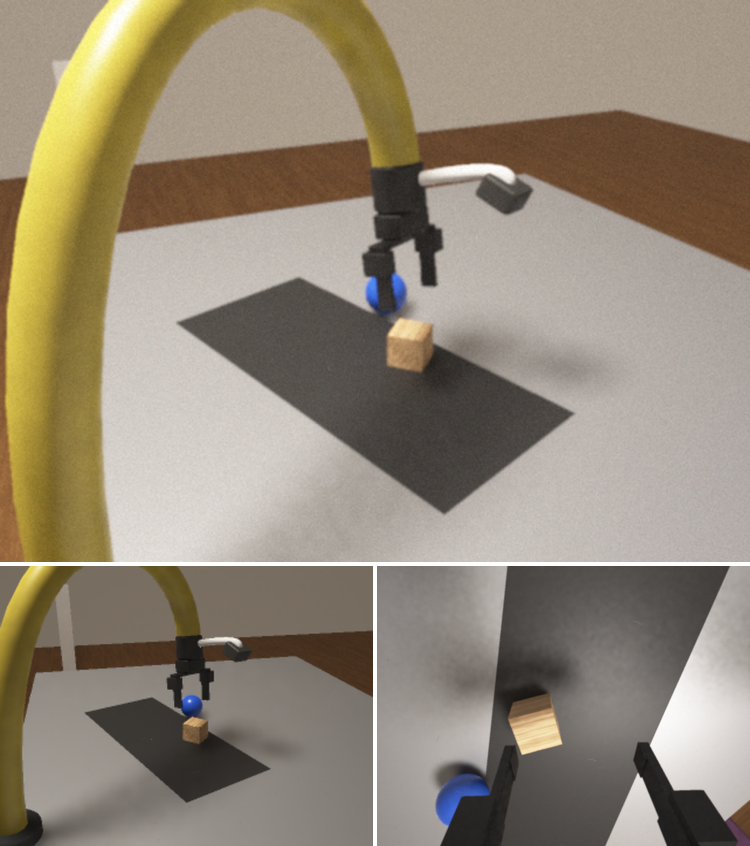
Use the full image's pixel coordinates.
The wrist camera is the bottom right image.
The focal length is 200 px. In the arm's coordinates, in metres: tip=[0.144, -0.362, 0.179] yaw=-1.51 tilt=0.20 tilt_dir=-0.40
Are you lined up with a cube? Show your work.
Cube: pixel (534, 724)
Where the gripper would land: (561, 700)
Error right in the picture ~ -0.029 m
Error up in the picture ~ -0.007 m
Picture right, in the arm's axes = (cos(yaw), sin(yaw)) = (cos(-1.51), sin(-1.51)) = (0.061, -0.998)
Picture up, in the arm's axes = (-sin(yaw), cos(yaw)) = (0.998, 0.061)
Move = error right * picture right + error up * picture up = -0.029 * (0.061, -0.998) + (-0.007) * (0.998, 0.061) = (-0.009, 0.029) m
Target = tip + move = (0.144, -0.362) + (-0.009, 0.029) = (0.135, -0.333) m
Length of the move = sqrt((-0.009)**2 + 0.029**2) = 0.030 m
Lined up (within 0.02 m)? 0.030 >= 0.02, so no
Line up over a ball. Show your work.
Ball: pixel (454, 794)
Where the gripper would land: (561, 700)
Error right in the picture ~ -0.117 m
Error up in the picture ~ -0.082 m
Picture right, in the arm's axes = (cos(yaw), sin(yaw)) = (cos(-1.51), sin(-1.51)) = (0.061, -0.998)
Picture up, in the arm's axes = (-sin(yaw), cos(yaw)) = (0.998, 0.061)
Move = error right * picture right + error up * picture up = -0.117 * (0.061, -0.998) + (-0.082) * (0.998, 0.061) = (-0.089, 0.112) m
Target = tip + move = (0.144, -0.362) + (-0.089, 0.112) = (0.055, -0.250) m
Length of the move = sqrt((-0.089)**2 + 0.112**2) = 0.143 m
Already lined up (within 0.02 m)? 0.143 >= 0.02, so no
